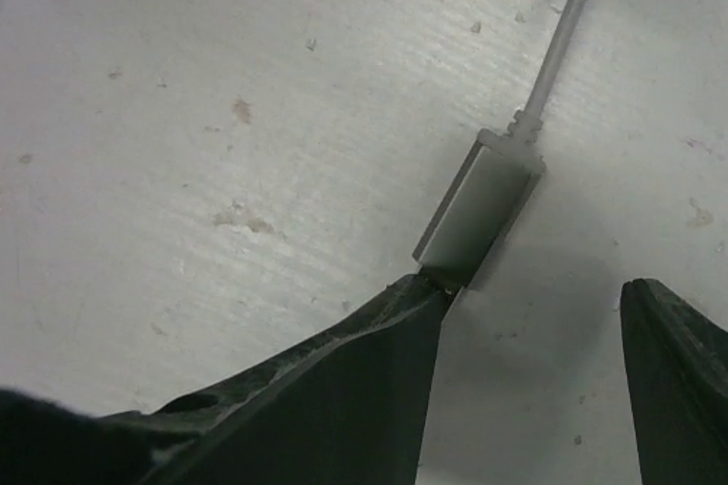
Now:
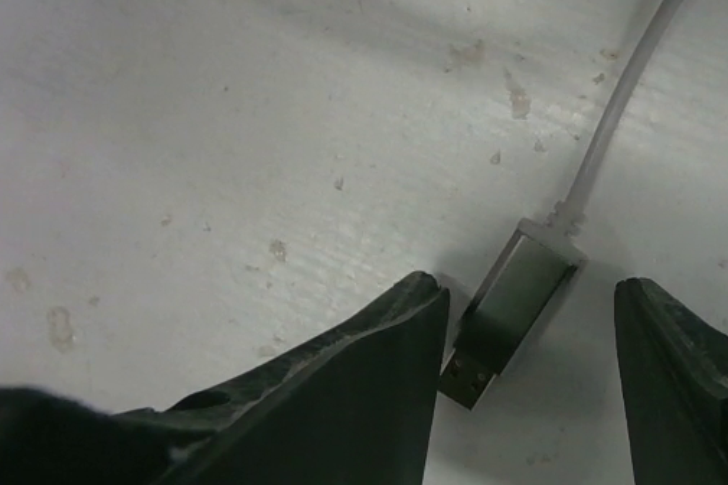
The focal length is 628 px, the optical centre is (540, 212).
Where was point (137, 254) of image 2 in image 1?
[80, 109]
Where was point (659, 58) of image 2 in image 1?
out of view
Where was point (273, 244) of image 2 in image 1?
[236, 104]
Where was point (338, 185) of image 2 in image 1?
[309, 45]
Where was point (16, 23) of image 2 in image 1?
out of view
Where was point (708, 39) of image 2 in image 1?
out of view
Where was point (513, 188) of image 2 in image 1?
[492, 58]
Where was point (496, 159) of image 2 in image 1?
[476, 27]
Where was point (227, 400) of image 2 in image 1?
on the gripper
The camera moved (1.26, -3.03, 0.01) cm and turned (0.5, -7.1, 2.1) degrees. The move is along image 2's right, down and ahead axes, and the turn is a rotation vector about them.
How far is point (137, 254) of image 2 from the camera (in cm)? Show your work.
Match in image 1: (80, 109)
Lens distortion: small
Corrected for the turn = (80, 109) rotated by (-0.5, 7.1, -2.1) degrees = (188, 137)
Disparity in y = 137 − 254 = -117 px
Pixels from centre = 137 − 212 = -75 px
Depth = (focal length × move down − pixels from centre × move ahead) ÷ disparity = (628 × (-3.03) − (-75) × 0.01) ÷ (-117) = (-1902.84 − (-0.75)) ÷ (-117) = -1902.09 ÷ (-117) = 16.3 cm
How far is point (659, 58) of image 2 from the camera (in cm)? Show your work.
Match in image 1: out of view, so can't triangulate
Estimated depth ≈ 15.0 cm
